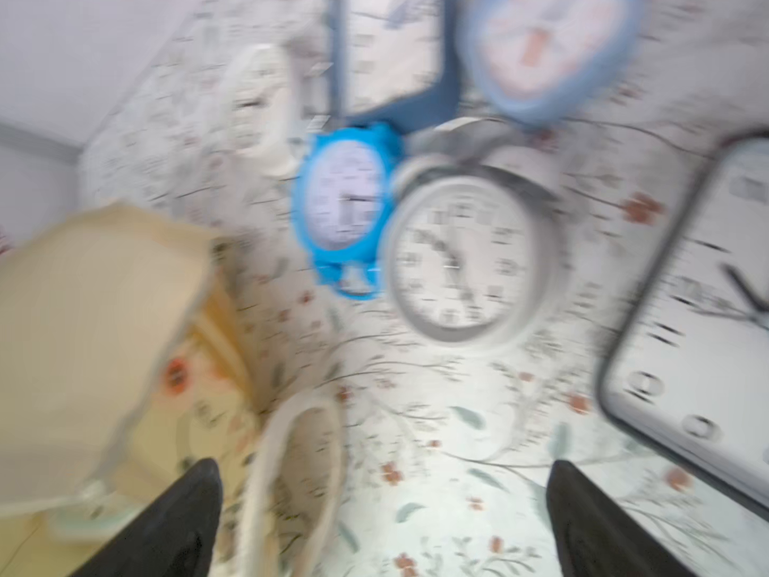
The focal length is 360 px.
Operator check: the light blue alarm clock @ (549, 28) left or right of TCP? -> right
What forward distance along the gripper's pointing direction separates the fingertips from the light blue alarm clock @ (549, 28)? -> 8.1 inches
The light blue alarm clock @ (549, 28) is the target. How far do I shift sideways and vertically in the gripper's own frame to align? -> 4.0 inches to the right, then 4.7 inches up
